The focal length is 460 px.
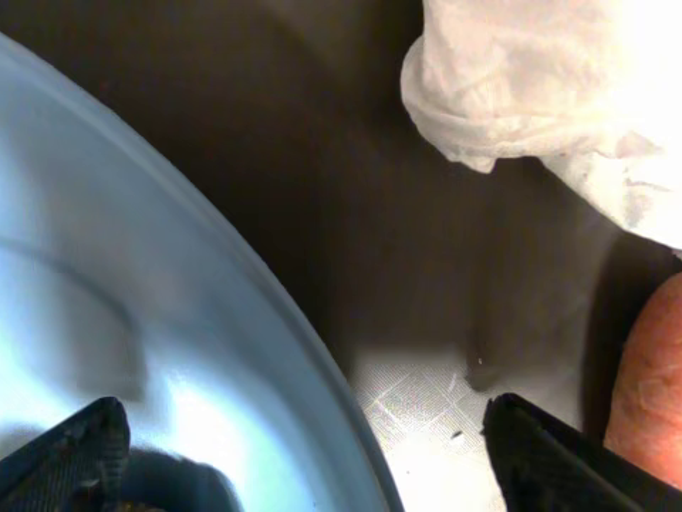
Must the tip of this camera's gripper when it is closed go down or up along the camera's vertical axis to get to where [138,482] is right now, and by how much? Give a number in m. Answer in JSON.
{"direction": "down", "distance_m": 0.021}

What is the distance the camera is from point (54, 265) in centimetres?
9.5

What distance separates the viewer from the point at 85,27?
0.087m

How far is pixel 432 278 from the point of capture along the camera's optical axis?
0.326 ft

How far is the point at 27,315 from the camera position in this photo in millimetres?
97

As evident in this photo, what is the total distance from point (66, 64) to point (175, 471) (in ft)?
0.302

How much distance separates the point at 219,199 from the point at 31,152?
38 millimetres

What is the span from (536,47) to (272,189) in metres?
0.053

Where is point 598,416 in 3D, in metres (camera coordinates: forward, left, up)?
(0.108, -0.058, -0.036)

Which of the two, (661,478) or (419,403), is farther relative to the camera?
(419,403)

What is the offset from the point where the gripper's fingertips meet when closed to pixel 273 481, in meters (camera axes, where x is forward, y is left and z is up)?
(0.009, 0.008, -0.018)

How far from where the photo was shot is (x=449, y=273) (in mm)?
99

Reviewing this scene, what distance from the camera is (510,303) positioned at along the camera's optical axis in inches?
3.98

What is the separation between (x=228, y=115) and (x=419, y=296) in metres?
0.055

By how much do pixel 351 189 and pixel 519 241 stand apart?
1.43 inches

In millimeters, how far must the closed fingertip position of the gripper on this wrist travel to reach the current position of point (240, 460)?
22

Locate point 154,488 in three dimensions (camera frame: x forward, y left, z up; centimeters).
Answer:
(10.7, 4.5, -5.6)

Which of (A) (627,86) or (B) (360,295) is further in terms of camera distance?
(B) (360,295)

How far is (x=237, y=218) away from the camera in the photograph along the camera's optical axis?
0.314 feet

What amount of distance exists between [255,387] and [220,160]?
49 mm

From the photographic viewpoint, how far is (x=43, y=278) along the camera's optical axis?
9.6 centimetres

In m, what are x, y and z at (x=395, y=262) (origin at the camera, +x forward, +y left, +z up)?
(0.098, -0.011, -0.001)

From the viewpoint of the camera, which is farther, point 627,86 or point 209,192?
point 209,192

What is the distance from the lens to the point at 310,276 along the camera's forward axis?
0.099 metres

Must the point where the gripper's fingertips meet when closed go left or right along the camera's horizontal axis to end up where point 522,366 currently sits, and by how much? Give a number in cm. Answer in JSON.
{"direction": "right", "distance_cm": 4.8}
